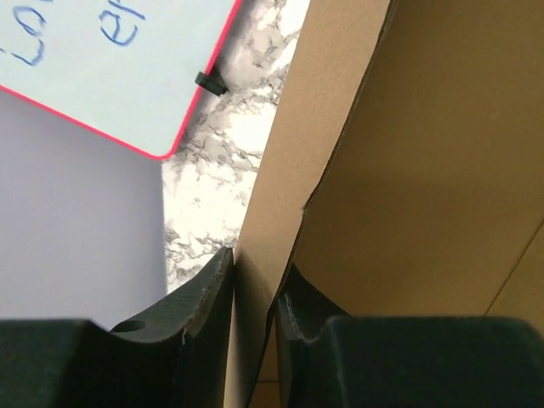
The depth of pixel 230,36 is 0.404 m.
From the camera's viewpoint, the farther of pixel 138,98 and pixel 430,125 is pixel 138,98.
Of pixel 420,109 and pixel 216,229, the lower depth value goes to pixel 420,109.
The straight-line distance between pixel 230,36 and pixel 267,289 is 0.367 m.
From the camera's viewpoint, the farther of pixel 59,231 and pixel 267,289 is pixel 59,231.
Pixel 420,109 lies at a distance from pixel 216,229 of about 0.328 m.
